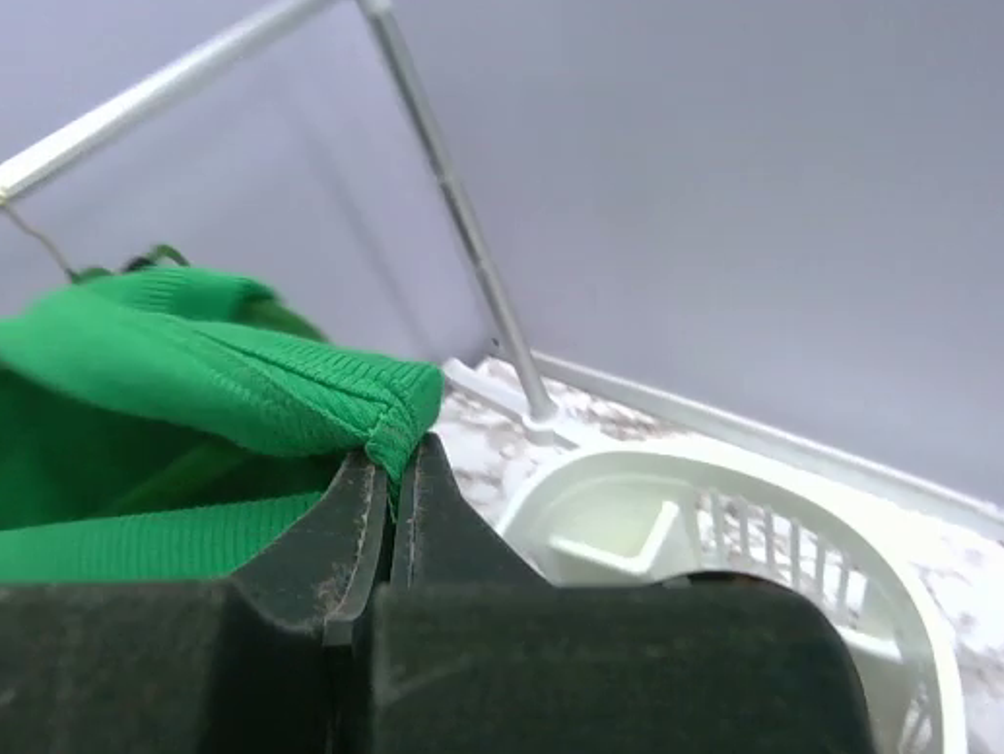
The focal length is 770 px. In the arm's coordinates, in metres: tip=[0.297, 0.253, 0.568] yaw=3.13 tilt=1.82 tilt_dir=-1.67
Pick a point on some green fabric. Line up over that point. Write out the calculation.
Green fabric: pixel (232, 422)
Spot straight below the gripper: (403, 451)
Offset right in the image ≈ -0.027 m
Offset up in the image ≈ -0.001 m
Image right, in the arm's axes = (cos(yaw), sin(yaw)) = (cos(3.13), sin(3.13)) = (-1.000, 0.012)
Image up, in the arm's axes = (-sin(yaw), cos(yaw)) = (-0.012, -1.000)
Move = offset right × image right + offset up × image up = -0.027 × (-1.000, 0.012) + (-0.001) × (-0.012, -1.000) = (0.027, 0.001) m
Target = tip + move = (0.297, 0.253) + (0.027, 0.001) = (0.324, 0.254) m
Distance to move = √(0.027² + 0.001²) = 0.027 m
Lined up to begin with (within 0.02 m)? 0.027 ≥ 0.02, so no
